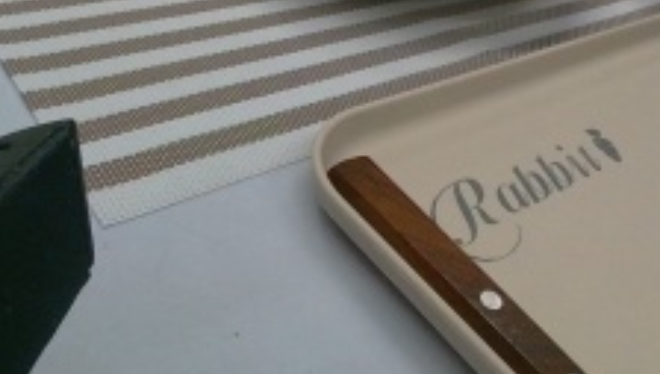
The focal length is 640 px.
Estimate the distance between the camera and the point at [422, 287]. Measure in centimetres. Format: JSON
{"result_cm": 16.3}
Estimate the distance between the camera and the point at [190, 30]. Measure in centimetres. Format: JSON
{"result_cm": 26.9}
Estimate the distance between the camera and the point at [475, 325]. Measure in centimetres. Format: JSON
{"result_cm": 16.2}
Estimate the distance between the camera and the point at [107, 95]. Measure in centimetres. Format: JSON
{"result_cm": 22.6}
Estimate the distance between the camera and the point at [649, 25]. Measure in centimetres. Format: JSON
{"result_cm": 32.4}
